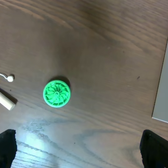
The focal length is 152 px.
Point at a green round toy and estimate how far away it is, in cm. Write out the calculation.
Position in the image: (56, 93)
Edge pixels: (43, 93), (70, 93)
Size in pixels = 70 - 43 = 27 px
Actual size: about 5.2 cm
Depth = focal length * actual size / size in pixels = 152 * 5.2 / 27 = 29.3 cm
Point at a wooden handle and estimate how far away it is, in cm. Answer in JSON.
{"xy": [2, 99], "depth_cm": 28.4}
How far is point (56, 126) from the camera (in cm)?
31.0
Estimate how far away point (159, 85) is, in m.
0.337
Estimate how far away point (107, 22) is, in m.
0.328
